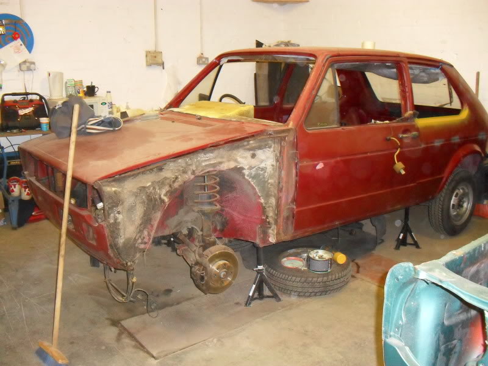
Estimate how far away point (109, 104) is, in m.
4.81
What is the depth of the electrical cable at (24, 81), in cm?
462.4
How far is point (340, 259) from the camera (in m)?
3.16
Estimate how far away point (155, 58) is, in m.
5.46
